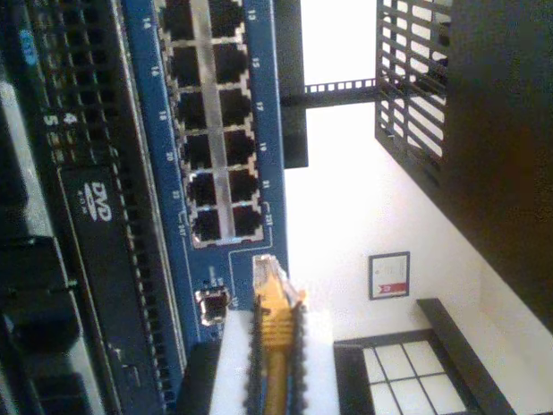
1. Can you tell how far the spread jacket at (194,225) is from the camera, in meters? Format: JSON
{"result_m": null}
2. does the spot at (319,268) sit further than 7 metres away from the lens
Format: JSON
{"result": false}
